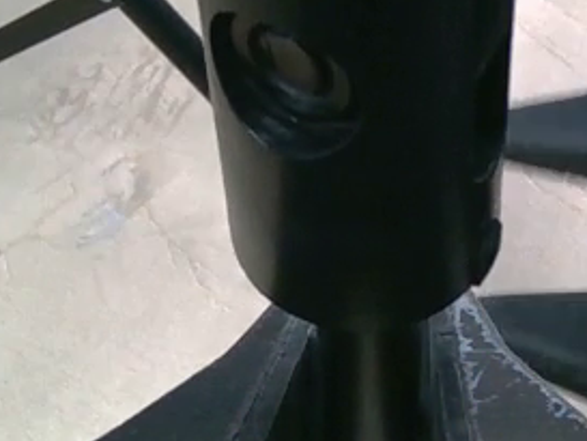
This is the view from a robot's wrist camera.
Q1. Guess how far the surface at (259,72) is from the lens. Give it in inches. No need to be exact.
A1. 3

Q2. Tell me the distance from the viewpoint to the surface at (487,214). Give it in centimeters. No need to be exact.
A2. 9

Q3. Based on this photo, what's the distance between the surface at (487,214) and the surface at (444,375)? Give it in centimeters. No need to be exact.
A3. 2

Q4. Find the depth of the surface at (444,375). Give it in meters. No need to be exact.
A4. 0.10

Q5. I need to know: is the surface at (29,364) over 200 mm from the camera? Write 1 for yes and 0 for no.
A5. 1

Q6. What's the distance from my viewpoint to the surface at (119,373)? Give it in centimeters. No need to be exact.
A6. 35

